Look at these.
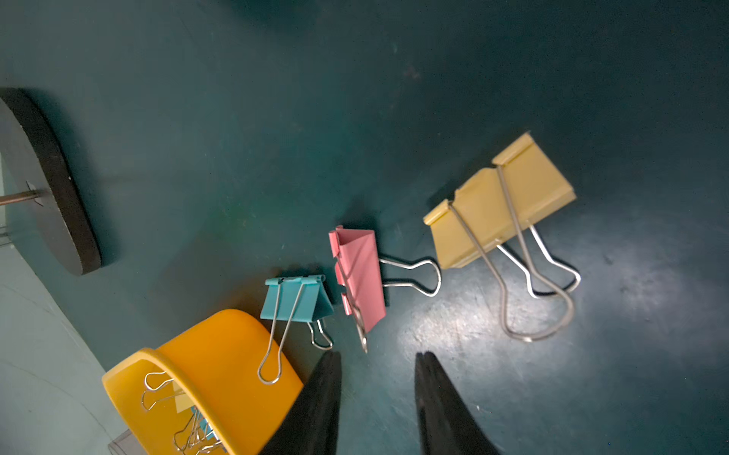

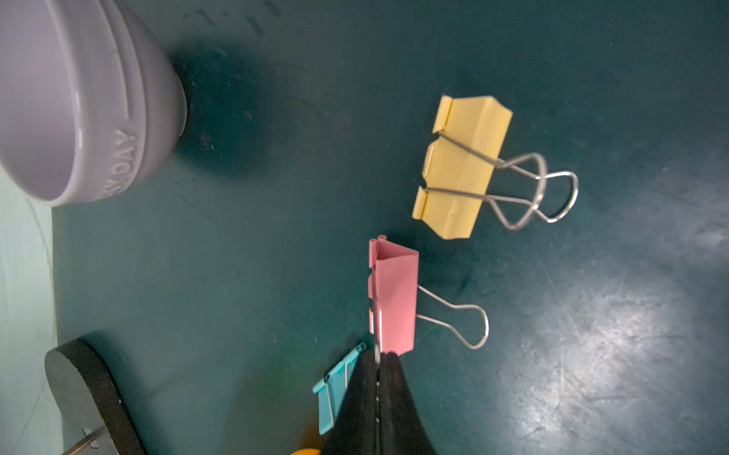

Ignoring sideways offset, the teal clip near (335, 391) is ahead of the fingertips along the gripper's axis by 33 millimetres.
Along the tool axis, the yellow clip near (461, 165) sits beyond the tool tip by 37 millimetres.
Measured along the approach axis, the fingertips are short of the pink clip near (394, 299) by 30 millimetres.
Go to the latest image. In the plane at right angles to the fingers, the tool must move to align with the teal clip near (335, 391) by 23 millimetres left and 67 millimetres down.
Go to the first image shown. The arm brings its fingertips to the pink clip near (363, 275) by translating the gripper 6 millimetres left, 3 millimetres up and 47 millimetres forward.
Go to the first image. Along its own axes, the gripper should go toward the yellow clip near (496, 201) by 45 millimetres right and 52 millimetres up.
